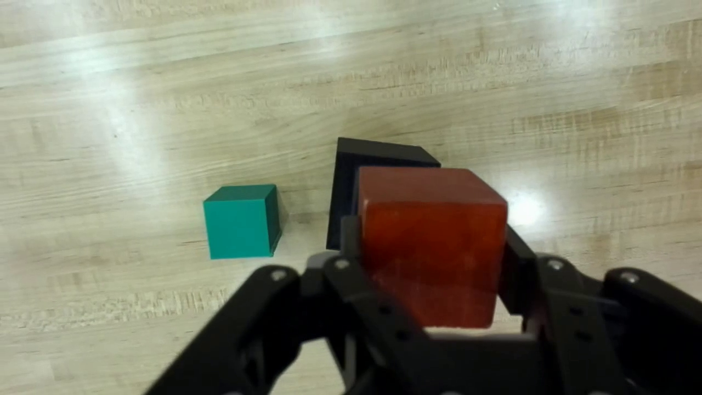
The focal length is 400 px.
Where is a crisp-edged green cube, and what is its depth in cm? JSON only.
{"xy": [238, 229], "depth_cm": 28.6}
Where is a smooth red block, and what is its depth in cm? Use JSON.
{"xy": [434, 246], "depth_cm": 14.1}
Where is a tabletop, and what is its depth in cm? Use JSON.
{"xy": [549, 109], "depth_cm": 30.8}
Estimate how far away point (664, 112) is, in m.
0.31
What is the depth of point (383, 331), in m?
0.09
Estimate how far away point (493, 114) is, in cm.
31.0
